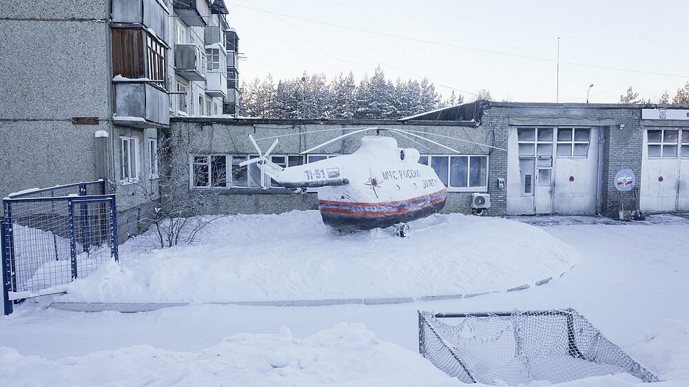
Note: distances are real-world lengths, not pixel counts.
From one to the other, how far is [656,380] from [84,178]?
458 inches

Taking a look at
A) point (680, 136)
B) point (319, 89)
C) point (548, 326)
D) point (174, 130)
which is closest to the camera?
point (548, 326)

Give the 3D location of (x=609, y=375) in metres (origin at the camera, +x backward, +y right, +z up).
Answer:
(-4.09, 2.19, -1.50)

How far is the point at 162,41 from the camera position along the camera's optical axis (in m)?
13.8

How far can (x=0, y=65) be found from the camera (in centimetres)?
1131

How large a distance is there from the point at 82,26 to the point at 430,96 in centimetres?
5446

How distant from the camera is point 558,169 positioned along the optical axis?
1806 centimetres

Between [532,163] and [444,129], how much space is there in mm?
3742

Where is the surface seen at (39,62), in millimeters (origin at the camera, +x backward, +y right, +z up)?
(-11391, -7012, 3019)

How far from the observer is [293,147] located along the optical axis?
16078 millimetres

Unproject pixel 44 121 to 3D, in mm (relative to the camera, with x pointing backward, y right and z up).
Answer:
(-11570, -7010, 1682)

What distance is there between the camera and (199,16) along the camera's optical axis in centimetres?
2067

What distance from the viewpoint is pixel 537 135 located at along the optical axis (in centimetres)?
1800

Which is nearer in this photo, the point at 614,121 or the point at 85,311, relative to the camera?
the point at 85,311

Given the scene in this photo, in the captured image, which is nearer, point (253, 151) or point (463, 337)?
point (463, 337)

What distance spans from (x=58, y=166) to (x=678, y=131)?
20.6 m

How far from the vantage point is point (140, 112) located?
11820 mm

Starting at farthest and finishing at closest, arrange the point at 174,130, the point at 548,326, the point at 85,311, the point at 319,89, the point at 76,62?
the point at 319,89 → the point at 174,130 → the point at 76,62 → the point at 85,311 → the point at 548,326

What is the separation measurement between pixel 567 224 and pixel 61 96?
14884mm

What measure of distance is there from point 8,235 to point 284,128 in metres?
9.43

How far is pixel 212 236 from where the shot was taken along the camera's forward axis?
1285 cm

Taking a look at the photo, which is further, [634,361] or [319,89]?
[319,89]

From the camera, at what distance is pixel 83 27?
37.5 feet
